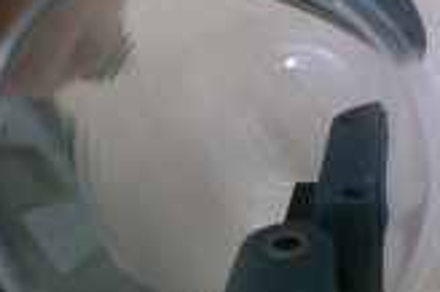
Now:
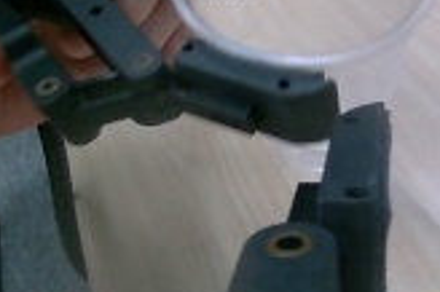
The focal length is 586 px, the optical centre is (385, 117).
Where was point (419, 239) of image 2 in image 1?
out of view
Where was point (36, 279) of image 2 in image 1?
hidden
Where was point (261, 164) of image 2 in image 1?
[262, 52]
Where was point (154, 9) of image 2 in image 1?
out of view
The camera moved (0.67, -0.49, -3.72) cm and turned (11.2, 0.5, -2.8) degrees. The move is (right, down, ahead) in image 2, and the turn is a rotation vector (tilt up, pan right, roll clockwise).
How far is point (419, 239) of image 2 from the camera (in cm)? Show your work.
Same point in image 1: out of view, so can't triangulate
Depth ≈ 24.1 cm
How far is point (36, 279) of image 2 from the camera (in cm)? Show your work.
Same point in image 1: hidden, so can't triangulate
Depth ≈ 126.8 cm
